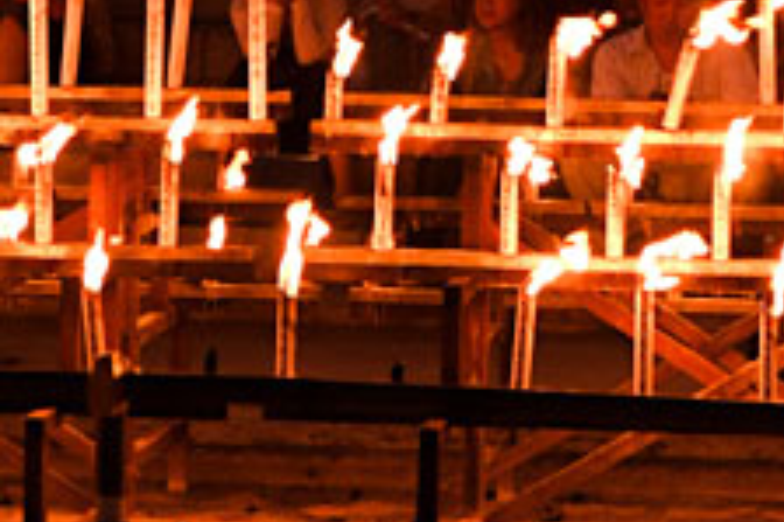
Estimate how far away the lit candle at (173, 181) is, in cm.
1232.9
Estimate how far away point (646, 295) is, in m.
11.44
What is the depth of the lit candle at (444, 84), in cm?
1280.3
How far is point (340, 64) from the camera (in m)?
12.70
